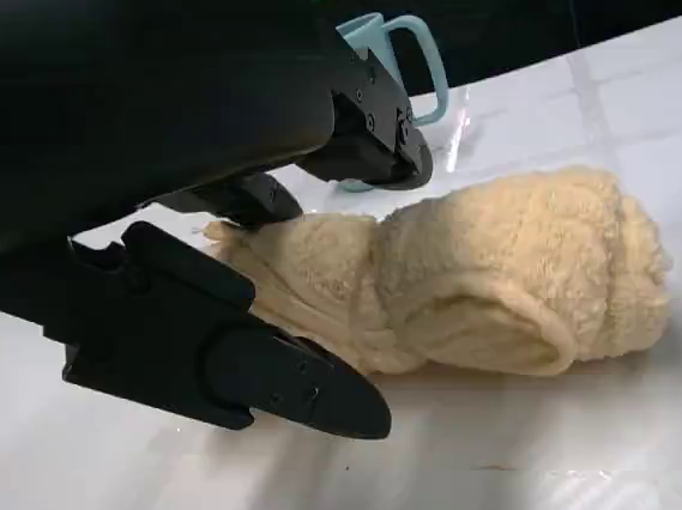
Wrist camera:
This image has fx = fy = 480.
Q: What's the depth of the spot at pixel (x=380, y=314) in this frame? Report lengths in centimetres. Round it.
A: 14 cm
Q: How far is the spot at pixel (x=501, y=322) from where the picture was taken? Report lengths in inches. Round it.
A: 5 in
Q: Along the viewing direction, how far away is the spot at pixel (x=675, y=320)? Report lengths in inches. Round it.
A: 6 in
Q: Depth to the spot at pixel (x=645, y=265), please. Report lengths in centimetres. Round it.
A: 12 cm
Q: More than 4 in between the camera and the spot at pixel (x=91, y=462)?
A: yes
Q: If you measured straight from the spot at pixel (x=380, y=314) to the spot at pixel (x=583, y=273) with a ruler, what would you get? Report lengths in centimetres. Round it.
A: 6 cm
